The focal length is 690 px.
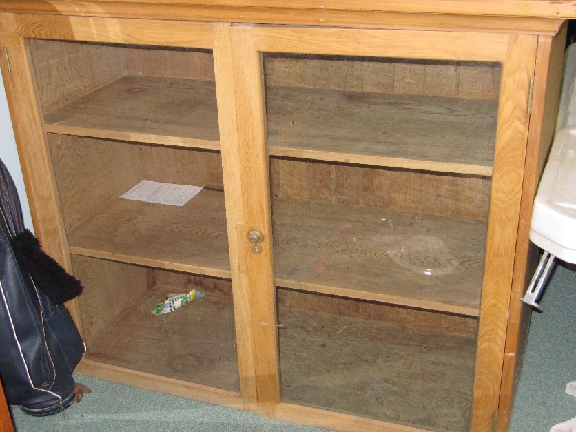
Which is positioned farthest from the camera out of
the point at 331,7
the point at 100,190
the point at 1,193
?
the point at 100,190

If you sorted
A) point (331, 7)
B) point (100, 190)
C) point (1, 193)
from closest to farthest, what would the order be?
point (331, 7)
point (1, 193)
point (100, 190)

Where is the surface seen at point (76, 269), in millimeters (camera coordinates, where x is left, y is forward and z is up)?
(598, 1945, -150)

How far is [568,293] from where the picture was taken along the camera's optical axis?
2.35 m

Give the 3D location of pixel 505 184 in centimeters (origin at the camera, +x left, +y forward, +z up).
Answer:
(-43, 137, 6)

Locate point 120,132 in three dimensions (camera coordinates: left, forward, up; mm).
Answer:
(406, 1657, 202)

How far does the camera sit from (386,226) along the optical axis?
1.81 m

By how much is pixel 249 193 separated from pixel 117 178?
0.63m

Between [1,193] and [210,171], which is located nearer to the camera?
[1,193]

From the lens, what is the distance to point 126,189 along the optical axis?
2070mm

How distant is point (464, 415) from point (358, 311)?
0.41m

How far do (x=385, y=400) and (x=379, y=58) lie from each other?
920 mm

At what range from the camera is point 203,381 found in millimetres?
1944

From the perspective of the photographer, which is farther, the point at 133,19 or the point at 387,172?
the point at 387,172

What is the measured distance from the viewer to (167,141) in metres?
1.62

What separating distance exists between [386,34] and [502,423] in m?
0.95

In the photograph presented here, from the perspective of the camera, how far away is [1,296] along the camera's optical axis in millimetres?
1663

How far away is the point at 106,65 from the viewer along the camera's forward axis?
174cm

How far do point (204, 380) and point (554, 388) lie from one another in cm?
97

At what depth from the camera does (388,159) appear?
1.45 meters

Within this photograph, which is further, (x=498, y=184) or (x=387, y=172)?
(x=387, y=172)

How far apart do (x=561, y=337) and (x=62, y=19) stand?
1.69 m

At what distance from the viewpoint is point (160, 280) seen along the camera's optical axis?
2359 millimetres
